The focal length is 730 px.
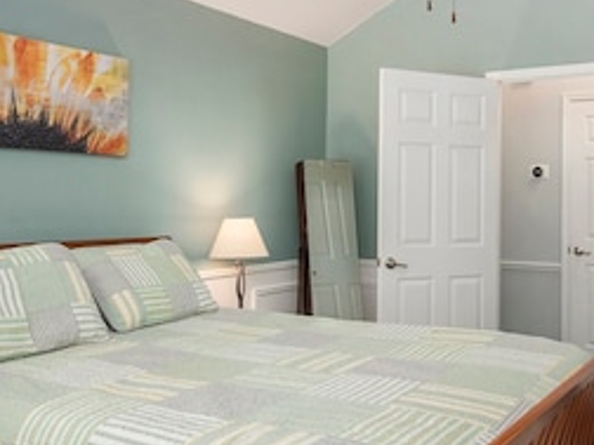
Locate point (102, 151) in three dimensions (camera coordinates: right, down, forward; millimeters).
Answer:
(-922, -351, 3607)

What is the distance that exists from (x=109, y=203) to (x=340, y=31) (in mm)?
2152

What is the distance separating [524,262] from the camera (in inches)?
214

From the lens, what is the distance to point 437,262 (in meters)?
4.26

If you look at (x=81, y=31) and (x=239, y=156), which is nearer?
(x=81, y=31)

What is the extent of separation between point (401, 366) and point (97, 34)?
2.25 m

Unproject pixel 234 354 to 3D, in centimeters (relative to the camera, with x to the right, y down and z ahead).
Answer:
(-20, 44, 256)

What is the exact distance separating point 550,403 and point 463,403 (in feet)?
1.02

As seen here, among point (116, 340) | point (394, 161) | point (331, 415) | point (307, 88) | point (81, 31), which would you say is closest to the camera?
point (331, 415)

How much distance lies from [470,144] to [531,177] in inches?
49.9

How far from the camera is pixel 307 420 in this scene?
1791 millimetres

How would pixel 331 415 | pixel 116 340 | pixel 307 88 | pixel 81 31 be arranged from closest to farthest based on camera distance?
1. pixel 331 415
2. pixel 116 340
3. pixel 81 31
4. pixel 307 88

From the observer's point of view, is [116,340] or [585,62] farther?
[585,62]

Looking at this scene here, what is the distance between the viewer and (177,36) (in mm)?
3973

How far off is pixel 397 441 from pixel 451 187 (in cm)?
283

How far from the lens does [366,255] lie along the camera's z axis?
16.4 ft

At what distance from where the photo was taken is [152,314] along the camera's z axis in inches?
122

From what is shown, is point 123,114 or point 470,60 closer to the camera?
point 123,114

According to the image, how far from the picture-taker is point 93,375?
2.30 m

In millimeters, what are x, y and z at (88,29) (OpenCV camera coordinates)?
(-979, -927, 3520)

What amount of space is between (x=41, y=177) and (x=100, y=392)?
1.56 metres

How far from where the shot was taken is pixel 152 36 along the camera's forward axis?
12.6ft

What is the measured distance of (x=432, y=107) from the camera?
4.23m
